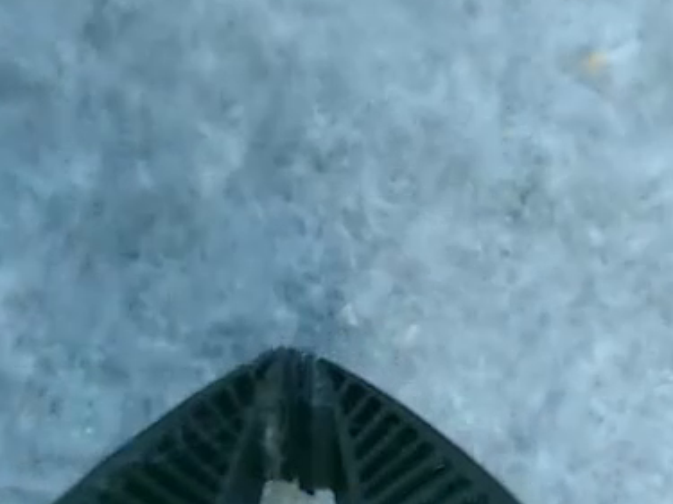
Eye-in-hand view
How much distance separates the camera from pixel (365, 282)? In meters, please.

around 0.12 m

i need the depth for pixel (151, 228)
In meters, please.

around 0.12 m

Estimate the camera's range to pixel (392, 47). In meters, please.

around 0.12 m

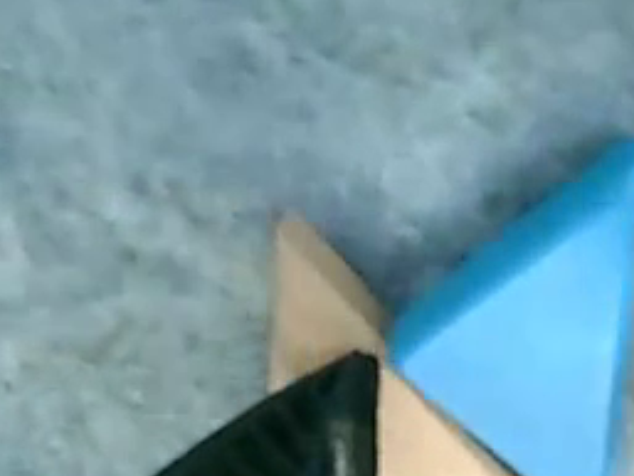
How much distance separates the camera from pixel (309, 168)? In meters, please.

around 0.12 m

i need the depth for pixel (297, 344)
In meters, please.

around 0.12 m

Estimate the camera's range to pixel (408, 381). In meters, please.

around 0.12 m

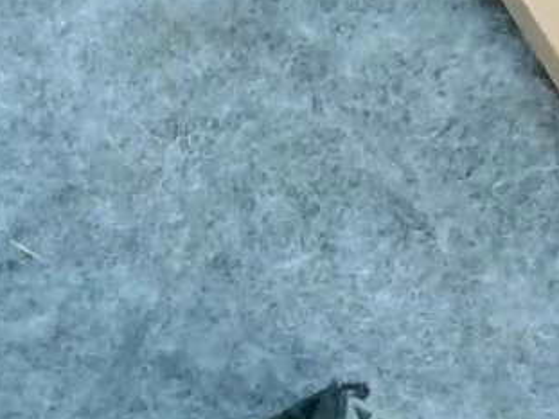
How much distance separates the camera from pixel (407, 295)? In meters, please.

around 0.13 m

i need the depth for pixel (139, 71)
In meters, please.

around 0.15 m

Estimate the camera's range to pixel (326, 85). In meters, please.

around 0.14 m

